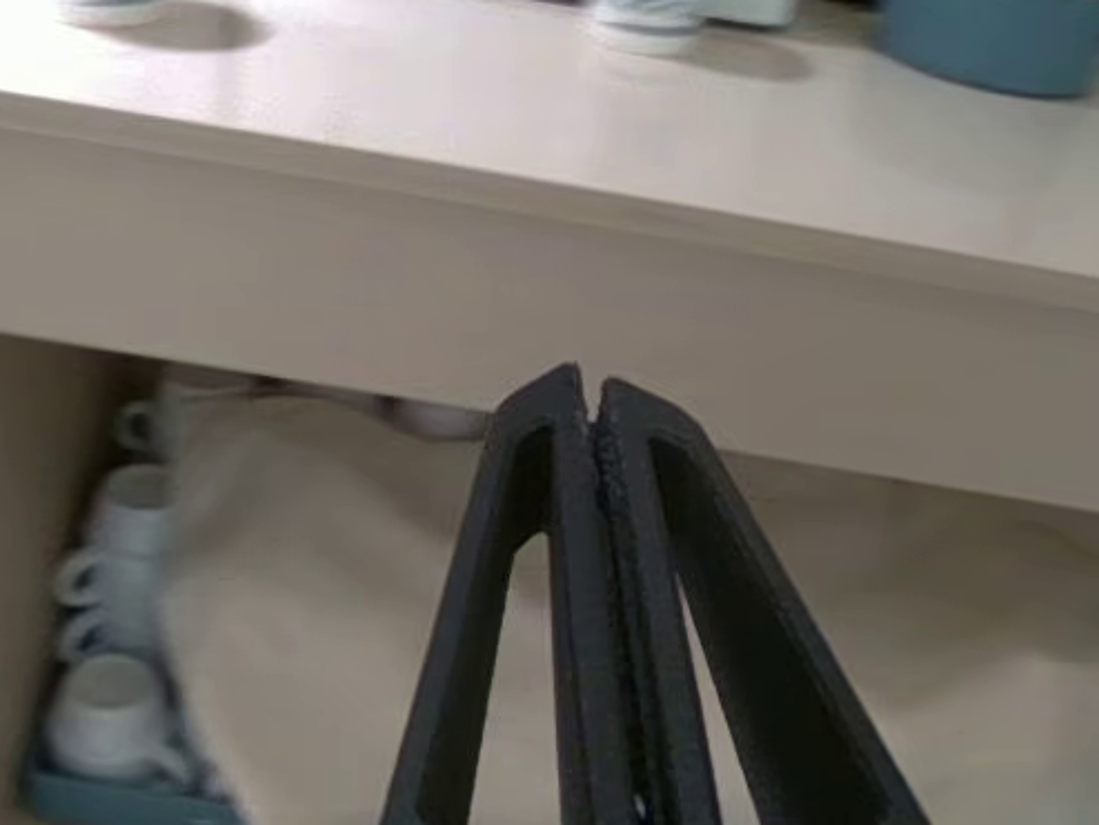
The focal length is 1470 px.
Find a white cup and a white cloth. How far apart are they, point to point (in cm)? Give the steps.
White cup: at (114, 730), depth: about 85.5 cm
White cloth: at (1093, 659), depth: about 80.4 cm
Gap in the image plane: about 55.4 cm
Depth gap = 85.5 - 80.4 = 5.1 cm
Distance = sqrt(gap in the image plane^2 + depth gap^2) = sqrt(55.4^2 + 5.1^2) = 55.6 cm
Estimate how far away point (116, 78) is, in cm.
56.0
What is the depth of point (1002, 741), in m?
0.798
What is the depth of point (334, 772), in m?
0.823
